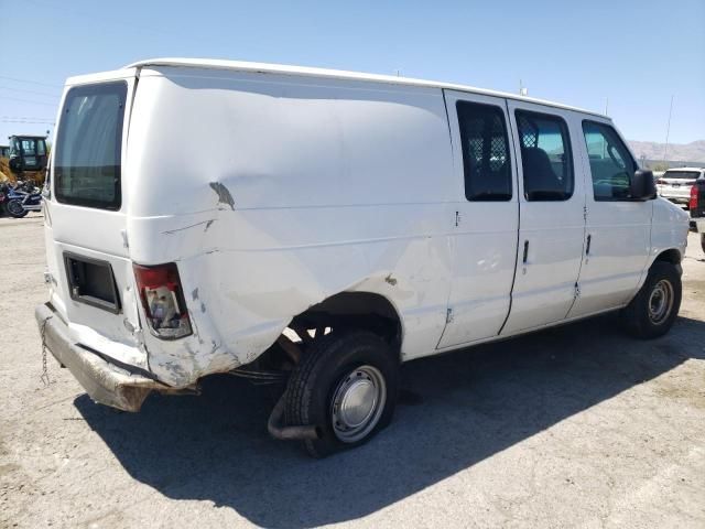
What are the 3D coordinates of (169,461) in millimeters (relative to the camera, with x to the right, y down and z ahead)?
(-1127, 1208, 3416)

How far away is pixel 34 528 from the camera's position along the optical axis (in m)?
2.77

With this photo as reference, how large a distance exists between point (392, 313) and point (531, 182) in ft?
5.16

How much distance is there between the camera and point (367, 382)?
141 inches

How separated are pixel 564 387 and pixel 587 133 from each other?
7.29 feet

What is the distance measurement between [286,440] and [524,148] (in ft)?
9.03

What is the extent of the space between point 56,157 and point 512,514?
11.3 ft

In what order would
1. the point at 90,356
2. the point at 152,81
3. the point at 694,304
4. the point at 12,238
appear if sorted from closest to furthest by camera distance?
the point at 152,81 < the point at 90,356 < the point at 694,304 < the point at 12,238

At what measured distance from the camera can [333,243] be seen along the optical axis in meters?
3.14

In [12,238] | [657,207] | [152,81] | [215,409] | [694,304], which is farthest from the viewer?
[12,238]

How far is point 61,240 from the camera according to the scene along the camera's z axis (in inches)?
132

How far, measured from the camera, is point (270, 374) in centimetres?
341

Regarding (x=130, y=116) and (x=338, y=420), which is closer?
(x=130, y=116)

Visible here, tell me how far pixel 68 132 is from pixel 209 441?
7.07ft

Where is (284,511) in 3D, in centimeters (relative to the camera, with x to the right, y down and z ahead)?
(-36, 131, 294)

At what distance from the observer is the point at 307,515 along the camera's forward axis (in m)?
2.92

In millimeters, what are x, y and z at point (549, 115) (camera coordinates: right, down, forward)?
(1610, -1222, 4555)

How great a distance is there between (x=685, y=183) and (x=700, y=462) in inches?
783

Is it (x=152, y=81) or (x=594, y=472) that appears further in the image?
(x=594, y=472)

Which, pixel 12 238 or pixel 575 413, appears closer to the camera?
pixel 575 413

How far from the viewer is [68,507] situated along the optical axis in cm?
294

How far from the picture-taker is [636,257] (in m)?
5.33

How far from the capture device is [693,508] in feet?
10.1
